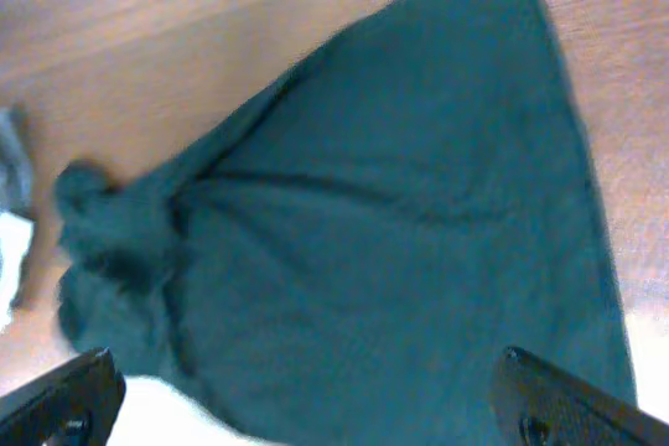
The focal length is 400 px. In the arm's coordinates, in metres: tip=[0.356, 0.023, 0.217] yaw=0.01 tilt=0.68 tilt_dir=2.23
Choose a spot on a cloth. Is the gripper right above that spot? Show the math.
Cloth: at (311, 274)
Spot straight below the gripper: (439, 296)
Gap right in the image ~ -0.105 m
Gap up in the image ~ 0.014 m
Image right, in the arm's axes = (cos(yaw), sin(yaw)) = (cos(0.01), sin(0.01)) = (1.000, 0.010)
Image up, in the arm's axes = (-sin(yaw), cos(yaw)) = (-0.010, 1.000)
Move = gap right * image right + gap up * image up = -0.105 * (1.000, 0.010) + 0.014 * (-0.010, 1.000) = (-0.105, 0.013) m
Target = tip + move = (0.356, 0.023) + (-0.105, 0.013) = (0.251, 0.036) m
Length of the move = sqrt((-0.105)**2 + 0.013**2) = 0.106 m
Lined up (within 0.02 m)? 0.106 >= 0.02, so no
